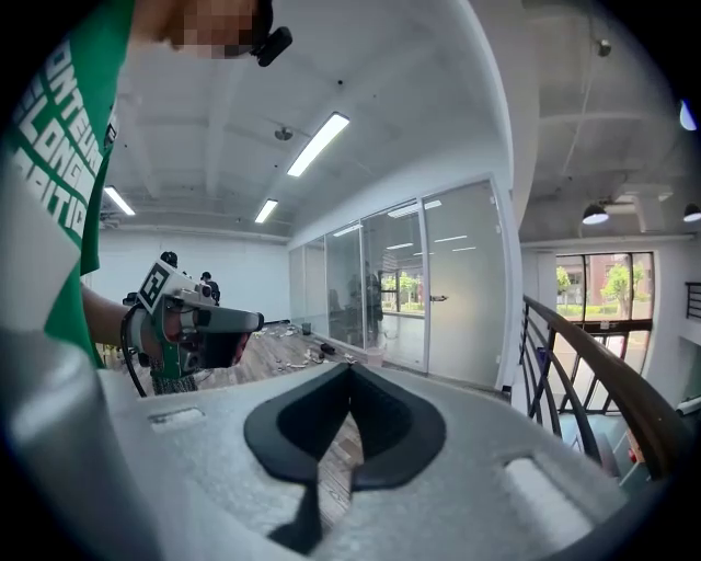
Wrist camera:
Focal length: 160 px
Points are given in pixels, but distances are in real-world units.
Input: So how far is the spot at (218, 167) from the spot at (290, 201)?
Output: 204.3 cm
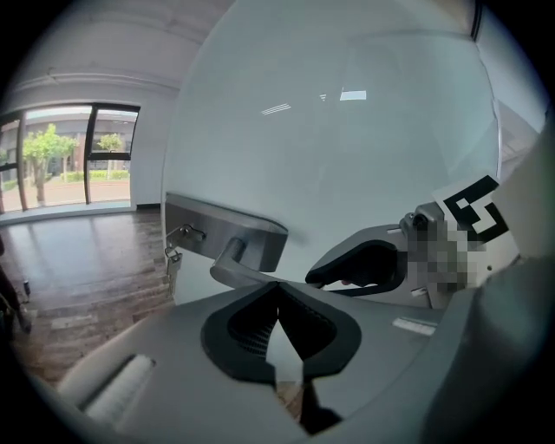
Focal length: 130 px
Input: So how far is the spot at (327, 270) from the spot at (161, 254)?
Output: 171.1 cm
